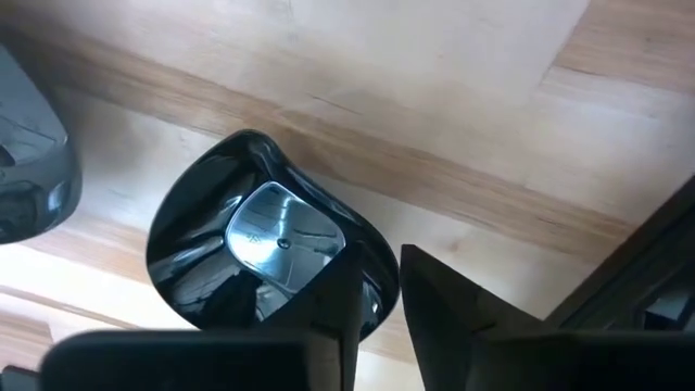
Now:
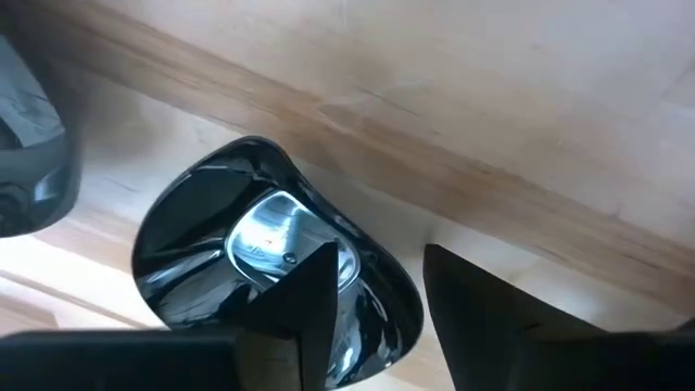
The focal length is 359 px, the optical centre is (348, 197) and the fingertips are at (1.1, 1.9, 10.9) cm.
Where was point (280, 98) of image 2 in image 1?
[248, 107]
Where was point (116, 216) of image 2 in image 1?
[110, 221]
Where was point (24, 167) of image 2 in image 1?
[34, 176]
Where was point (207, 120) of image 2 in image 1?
[189, 129]
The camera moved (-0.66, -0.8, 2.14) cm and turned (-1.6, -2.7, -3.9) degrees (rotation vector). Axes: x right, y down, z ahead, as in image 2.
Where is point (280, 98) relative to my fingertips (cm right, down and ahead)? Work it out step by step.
Match in image 1: (248, 107)
Lens distortion: small
Corrected for the turn = (248, 107) rotated by (1.6, 2.7, 3.9) degrees = (272, 91)
Shift in x = 272 − 280 = -8 px, too small to triangulate
Depth by eye ≈ 9.3 cm
Right of the camera = (x − centre x) × depth / focal length = (280 − 348) × 9.3 / 359 = -1.8 cm
Down from the camera = (y − centre y) × depth / focal length = (98 − 197) × 9.3 / 359 = -2.6 cm
From the fingertips = (right, down, depth) − fingertips = (-1.8, -2.6, 9.3) − (1.1, 1.9, 10.9) = (-2.9, -4.5, -1.6) cm
If I closed now, would that point be between the fingertips? no
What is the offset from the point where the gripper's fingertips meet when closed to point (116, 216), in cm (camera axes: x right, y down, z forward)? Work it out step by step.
Match in image 1: (110, 221)
Lens distortion: small
Corrected for the turn = (110, 221) rotated by (1.6, 2.7, 3.9) degrees = (133, 195)
Shift in y = 195 − 216 = -21 px
Pixels from centre = 195 − 197 = -2 px
Depth = (focal length × move down − pixels from centre × move ahead) / shift = (359 × (-0.8) − (-2) × 2.14) / (-21) = (-287.2 − (-4.28)) / (-21) = -282.92 / (-21) = 13.5 cm
Right of the camera = (x − centre x) × depth / focal length = (116 − 348) × 13.5 / 359 = -8.7 cm
Down from the camera = (y − centre y) × depth / focal length = (216 − 197) × 13.5 / 359 = 0.7 cm
From the fingertips = (right, down, depth) − fingertips = (-8.7, 0.7, 13.5) − (1.1, 1.9, 10.9) = (-9.8, -1.2, 2.6) cm
If I closed now, would that point be between the fingertips? no
